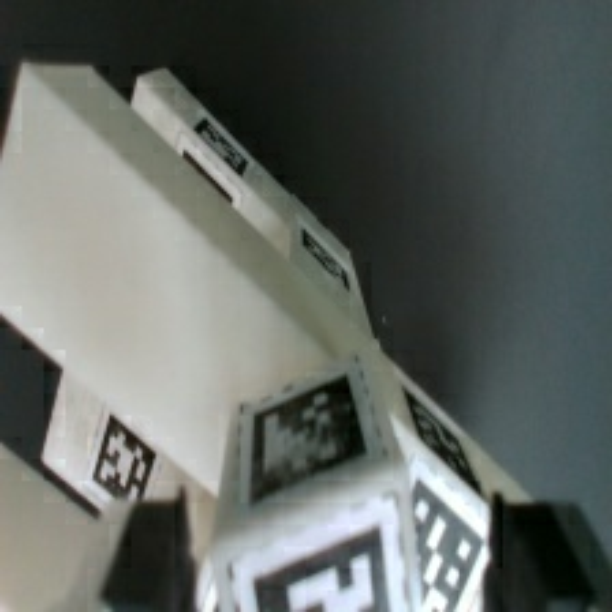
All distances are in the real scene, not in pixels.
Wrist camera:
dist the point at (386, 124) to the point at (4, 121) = 16 cm
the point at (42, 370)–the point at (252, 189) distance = 12 cm
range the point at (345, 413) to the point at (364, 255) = 12 cm
